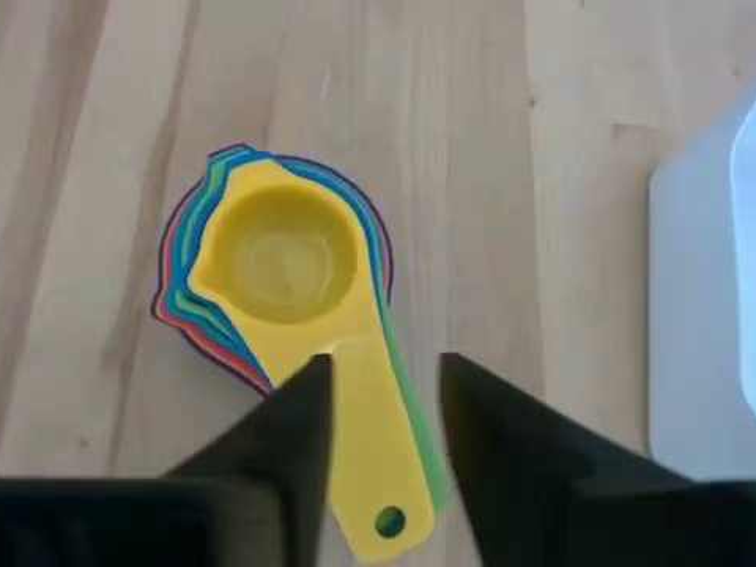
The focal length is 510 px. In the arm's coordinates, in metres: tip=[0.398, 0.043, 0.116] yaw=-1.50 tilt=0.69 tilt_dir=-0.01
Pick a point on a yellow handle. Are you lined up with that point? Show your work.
Yellow handle: at (372, 459)
Going straight down, the gripper lands at: (358, 399)
Offset right in the image ≈ 0.005 m
Offset up in the image ≈ -0.017 m
Image right, in the arm's axes = (cos(yaw), sin(yaw)) = (cos(-1.50), sin(-1.50)) = (0.071, -0.997)
Image up, in the arm's axes = (-sin(yaw), cos(yaw)) = (0.997, 0.071)
Move = offset right × image right + offset up × image up = 0.005 × (0.071, -0.997) + (-0.017) × (0.997, 0.071) = (-0.017, -0.006) m
Goal = tip + move = (0.398, 0.043) + (-0.017, -0.006) = (0.381, 0.037) m
Distance to move = √((-0.017)² + (-0.006)²) = 0.018 m
Lined up (within 0.02 m)? 0.018 < 0.02, so yes
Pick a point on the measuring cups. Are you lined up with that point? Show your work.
Measuring cups: at (277, 268)
Going straight down, the gripper lands at: (358, 399)
Offset right in the image ≈ -0.026 m
Offset up in the image ≈ 0.044 m
Image right, in the arm's axes = (cos(yaw), sin(yaw)) = (cos(-1.50), sin(-1.50)) = (0.071, -0.997)
Image up, in the arm's axes = (-sin(yaw), cos(yaw)) = (0.997, 0.071)
Move = offset right × image right + offset up × image up = -0.026 × (0.071, -0.997) + 0.044 × (0.997, 0.071) = (0.042, 0.029) m
Goal = tip + move = (0.398, 0.043) + (0.042, 0.029) = (0.440, 0.072) m
Distance to move = √(0.042² + 0.029²) = 0.051 m
Lined up (within 0.02 m)? 0.051 ≥ 0.02, so no
